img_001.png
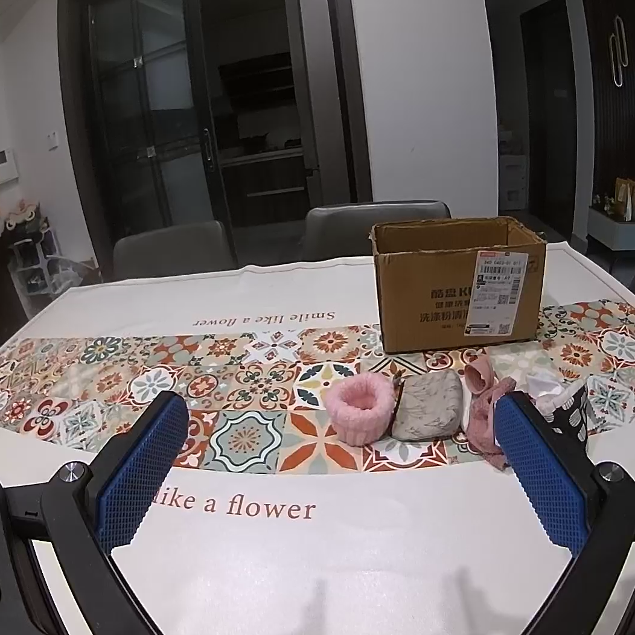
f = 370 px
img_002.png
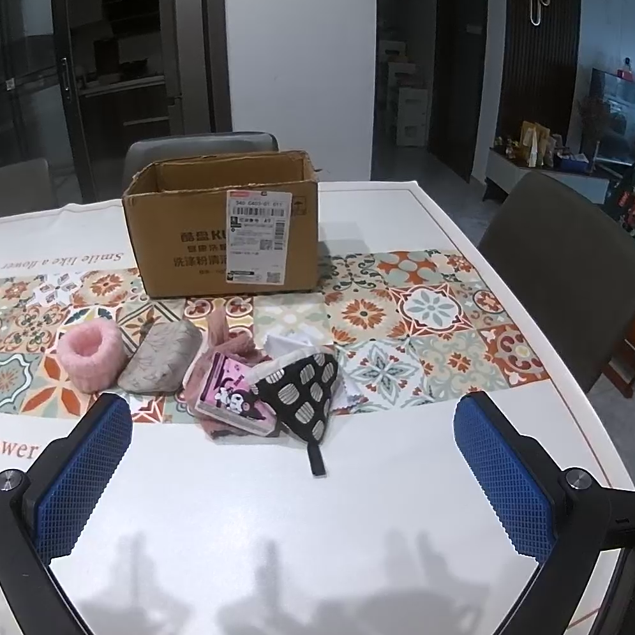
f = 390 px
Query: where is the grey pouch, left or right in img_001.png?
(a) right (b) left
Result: (a) right
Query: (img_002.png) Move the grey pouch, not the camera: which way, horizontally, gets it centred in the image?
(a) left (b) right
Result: (b) right
